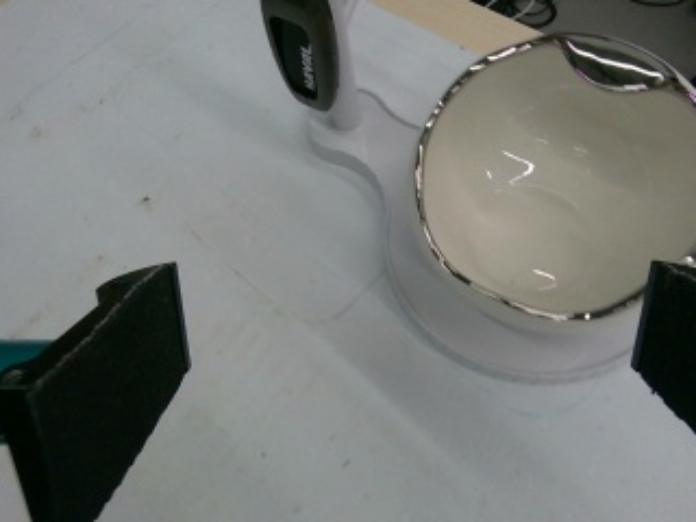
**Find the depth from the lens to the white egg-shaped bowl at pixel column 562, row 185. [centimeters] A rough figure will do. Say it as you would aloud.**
twenty-six centimetres

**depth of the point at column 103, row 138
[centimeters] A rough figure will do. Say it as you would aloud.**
thirty-seven centimetres

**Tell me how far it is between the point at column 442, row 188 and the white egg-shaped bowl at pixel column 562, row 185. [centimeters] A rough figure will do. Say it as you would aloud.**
eight centimetres

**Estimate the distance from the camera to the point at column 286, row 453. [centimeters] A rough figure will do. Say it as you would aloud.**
twenty-five centimetres

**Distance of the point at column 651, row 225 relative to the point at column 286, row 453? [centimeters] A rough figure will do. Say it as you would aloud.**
twenty-two centimetres

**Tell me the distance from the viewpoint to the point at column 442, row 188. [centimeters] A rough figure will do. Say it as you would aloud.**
twenty-four centimetres

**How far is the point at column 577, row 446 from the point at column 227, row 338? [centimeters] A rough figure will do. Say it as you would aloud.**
twenty centimetres

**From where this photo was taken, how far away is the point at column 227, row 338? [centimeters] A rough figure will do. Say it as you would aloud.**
twenty-eight centimetres

